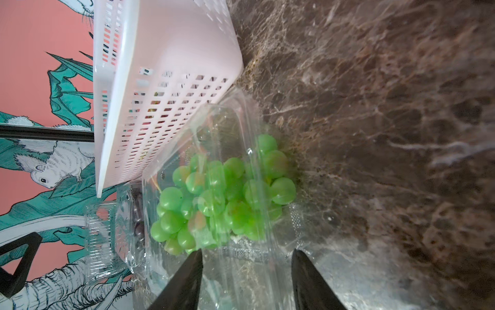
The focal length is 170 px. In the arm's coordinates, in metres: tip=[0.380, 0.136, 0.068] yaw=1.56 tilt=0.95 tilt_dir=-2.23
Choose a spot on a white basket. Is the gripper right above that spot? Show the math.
White basket: at (167, 58)
Where the gripper would land: (300, 234)
Offset right in the image ≈ -0.040 m
Offset up in the image ≈ 0.111 m
Image right, in the arm's axes = (cos(yaw), sin(yaw)) = (cos(1.56), sin(1.56)) = (0.011, 1.000)
Image up, in the arm's axes = (-sin(yaw), cos(yaw)) = (-1.000, 0.011)
Move = offset right · image right + offset up · image up = -0.040 · (0.011, 1.000) + 0.111 · (-1.000, 0.011) = (-0.111, -0.039) m
Target = tip + move = (0.380, 0.136) + (-0.111, -0.039) = (0.269, 0.097) m
Distance to move = √((-0.111)² + (-0.039)²) = 0.118 m
Lined up (within 0.02 m)? 0.118 ≥ 0.02, so no
